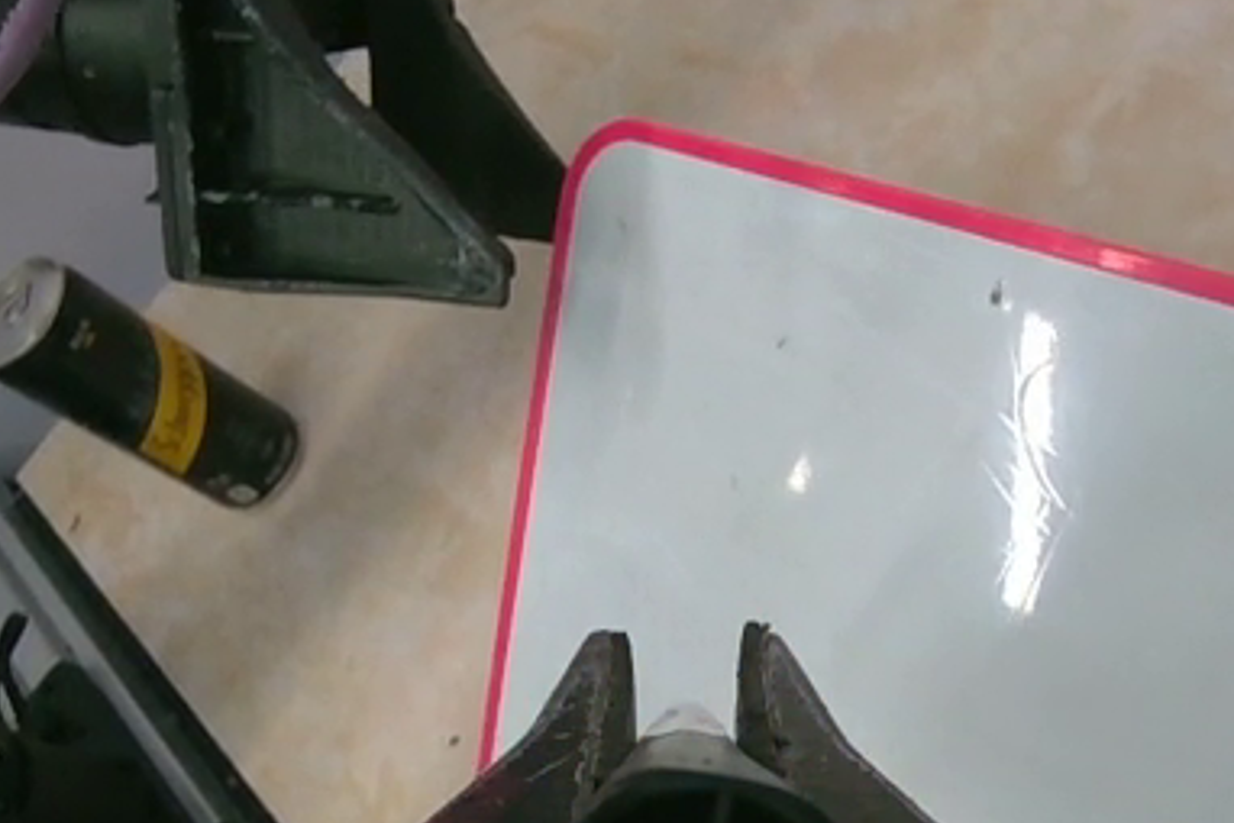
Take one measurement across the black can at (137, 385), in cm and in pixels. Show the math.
Actual span ~ 5.4 cm
Edges: (106, 437), (169, 332)
Apparent span = sqrt((169 - 106)**2 + (437 - 332)**2) = 122 px
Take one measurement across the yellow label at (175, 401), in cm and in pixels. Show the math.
Actual span ~ 5.7 cm
Edges: (170, 469), (180, 343)
Apparent span = sqrt((180 - 170)**2 + (469 - 343)**2) = 126 px
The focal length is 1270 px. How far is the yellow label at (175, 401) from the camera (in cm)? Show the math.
Depth = focal length * actual span / apparent span = 1270 * 5.7 / 126 = 57.5 cm
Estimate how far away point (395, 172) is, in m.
0.316
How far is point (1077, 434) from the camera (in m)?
0.276
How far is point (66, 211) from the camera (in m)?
0.742
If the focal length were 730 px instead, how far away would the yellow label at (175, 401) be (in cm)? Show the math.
Depth = focal length * actual span / apparent span = 730 * 5.7 / 126 = 33.0 cm
